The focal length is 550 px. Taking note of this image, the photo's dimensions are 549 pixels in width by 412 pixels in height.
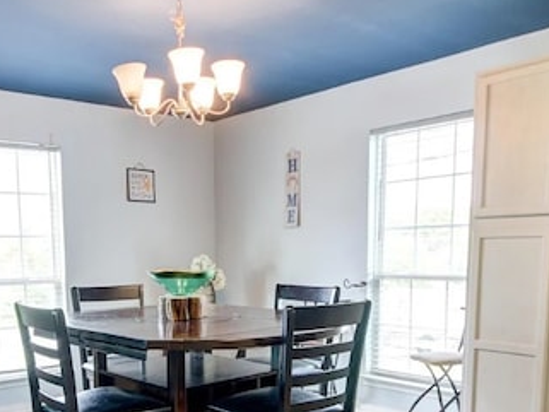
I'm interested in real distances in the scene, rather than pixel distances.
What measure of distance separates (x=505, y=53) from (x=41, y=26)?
8.26 feet

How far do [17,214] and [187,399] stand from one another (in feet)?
7.28

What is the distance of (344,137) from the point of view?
13.4ft

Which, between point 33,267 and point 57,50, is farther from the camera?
point 33,267

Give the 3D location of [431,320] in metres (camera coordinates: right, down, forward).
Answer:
(0.98, 0.75, 3.69)

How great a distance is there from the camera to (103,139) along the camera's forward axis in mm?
4143

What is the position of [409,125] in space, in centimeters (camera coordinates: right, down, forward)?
(83, -50, 378)

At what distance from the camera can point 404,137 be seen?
3.86m

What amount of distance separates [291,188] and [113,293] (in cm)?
166

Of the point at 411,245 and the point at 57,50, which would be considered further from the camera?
the point at 411,245

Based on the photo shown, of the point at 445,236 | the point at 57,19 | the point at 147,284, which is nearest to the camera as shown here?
the point at 57,19

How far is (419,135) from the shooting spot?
3784 mm

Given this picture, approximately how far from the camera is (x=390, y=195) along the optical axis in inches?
153

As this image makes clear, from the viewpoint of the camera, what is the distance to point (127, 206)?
14.0ft

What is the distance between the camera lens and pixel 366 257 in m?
3.92

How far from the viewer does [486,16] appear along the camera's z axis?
303 cm

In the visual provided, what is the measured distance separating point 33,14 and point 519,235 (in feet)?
8.30

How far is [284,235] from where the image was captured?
4.36 meters

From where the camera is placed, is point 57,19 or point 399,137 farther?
point 399,137

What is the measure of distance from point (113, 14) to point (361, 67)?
68.0 inches

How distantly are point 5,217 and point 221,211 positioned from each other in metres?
1.88

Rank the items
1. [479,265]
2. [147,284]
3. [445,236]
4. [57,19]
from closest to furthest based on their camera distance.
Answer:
[57,19] < [479,265] < [445,236] < [147,284]

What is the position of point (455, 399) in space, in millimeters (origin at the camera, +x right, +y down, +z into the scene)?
(1074, 1184, 3484)
